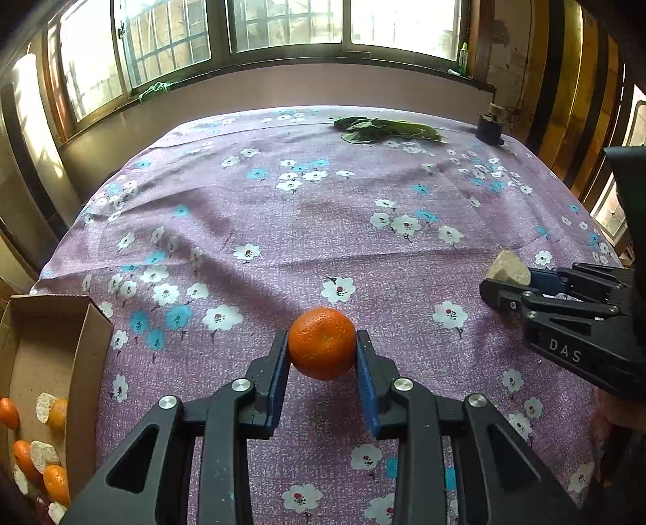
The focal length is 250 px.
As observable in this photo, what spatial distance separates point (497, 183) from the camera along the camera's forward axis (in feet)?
0.91

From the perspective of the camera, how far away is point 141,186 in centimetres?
28.6

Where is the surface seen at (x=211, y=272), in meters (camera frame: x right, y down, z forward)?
(-0.084, 0.000, 0.176)

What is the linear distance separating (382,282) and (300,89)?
111.7cm

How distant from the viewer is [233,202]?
0.775 feet

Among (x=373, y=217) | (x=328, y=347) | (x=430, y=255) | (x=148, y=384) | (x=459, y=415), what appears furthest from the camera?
(x=373, y=217)

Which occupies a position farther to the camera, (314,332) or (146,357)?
(146,357)

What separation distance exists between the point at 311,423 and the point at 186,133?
56.8cm

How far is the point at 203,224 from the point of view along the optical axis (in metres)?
0.22

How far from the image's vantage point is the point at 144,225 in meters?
0.22

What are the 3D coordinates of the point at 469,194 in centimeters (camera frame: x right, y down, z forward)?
(17.7, -9.4, 25.0)

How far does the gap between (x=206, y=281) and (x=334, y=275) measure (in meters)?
0.10

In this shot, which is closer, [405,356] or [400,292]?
[405,356]

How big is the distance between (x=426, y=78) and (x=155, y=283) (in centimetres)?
127.3

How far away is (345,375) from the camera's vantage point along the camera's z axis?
0.13 m

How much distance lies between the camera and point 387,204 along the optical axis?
23.1 cm

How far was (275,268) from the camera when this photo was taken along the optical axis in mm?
183

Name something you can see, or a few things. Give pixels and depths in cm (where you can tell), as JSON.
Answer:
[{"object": "open cardboard box", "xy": [44, 363]}, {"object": "purple flowered tablecloth", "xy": [306, 225], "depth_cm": 21.3}, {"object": "orange mandarin", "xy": [321, 343], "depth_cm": 10.4}]
